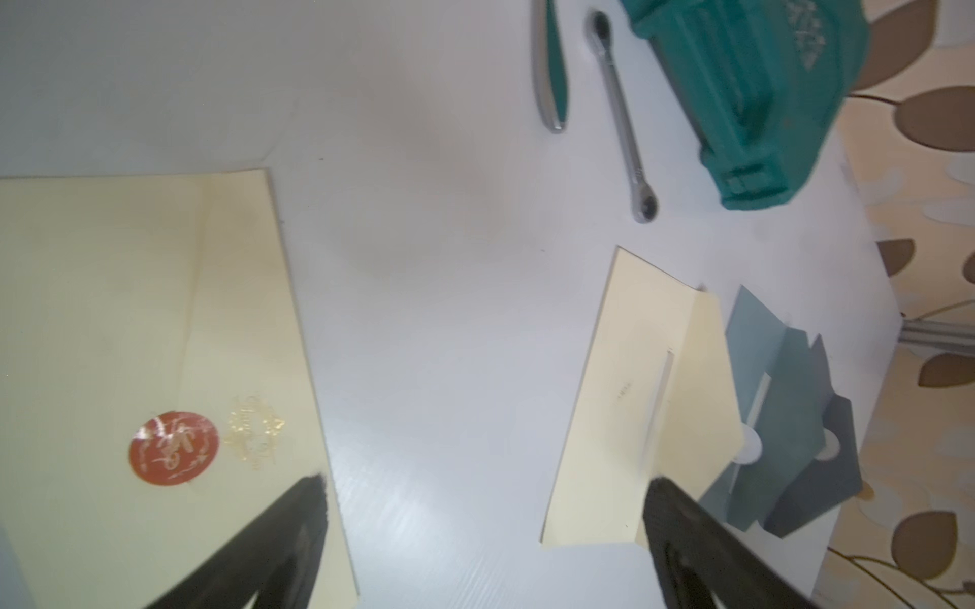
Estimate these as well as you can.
(1) Current distance from fingertips to the cream envelope @ (655,417)?
A. 195.9 centimetres
B. 50.7 centimetres
C. 25.8 centimetres
D. 99.7 centimetres
Solution: C. 25.8 centimetres
(2) Left or right of the claw is the red seal?
A. left
B. right
Solution: A. left
(3) What depth would a depth sensor at the camera report for the red seal?
A. 87.5 centimetres
B. 27.4 centimetres
C. 49.0 centimetres
D. 15.3 centimetres
Solution: D. 15.3 centimetres
